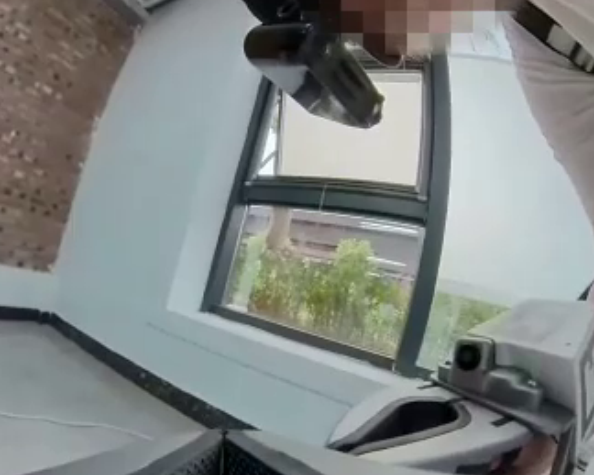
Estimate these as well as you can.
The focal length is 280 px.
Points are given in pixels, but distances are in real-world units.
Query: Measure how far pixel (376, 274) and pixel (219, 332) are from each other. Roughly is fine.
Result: 2 ft
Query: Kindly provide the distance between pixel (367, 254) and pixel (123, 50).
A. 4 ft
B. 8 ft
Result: B
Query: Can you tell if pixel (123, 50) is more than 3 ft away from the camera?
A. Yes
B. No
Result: A
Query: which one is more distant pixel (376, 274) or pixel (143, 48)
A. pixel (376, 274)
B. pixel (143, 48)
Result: B
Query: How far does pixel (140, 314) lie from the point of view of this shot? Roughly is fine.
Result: 4 ft
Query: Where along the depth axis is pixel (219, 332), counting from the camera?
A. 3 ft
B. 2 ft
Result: A
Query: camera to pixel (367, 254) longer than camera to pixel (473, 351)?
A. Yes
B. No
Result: A
